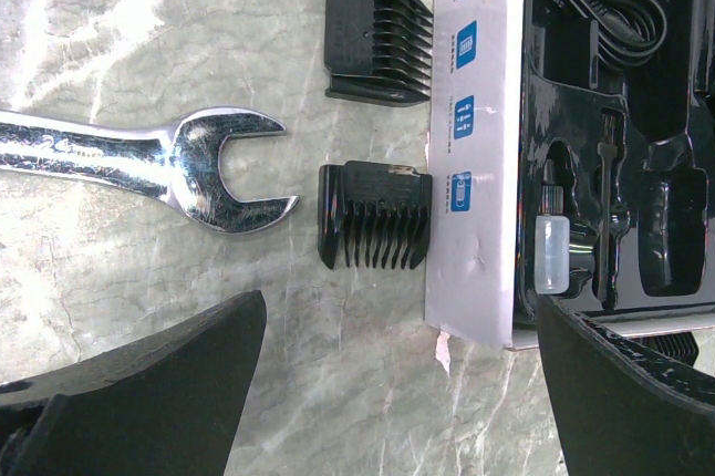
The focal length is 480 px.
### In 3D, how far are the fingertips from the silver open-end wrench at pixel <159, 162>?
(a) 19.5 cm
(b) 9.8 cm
(b)

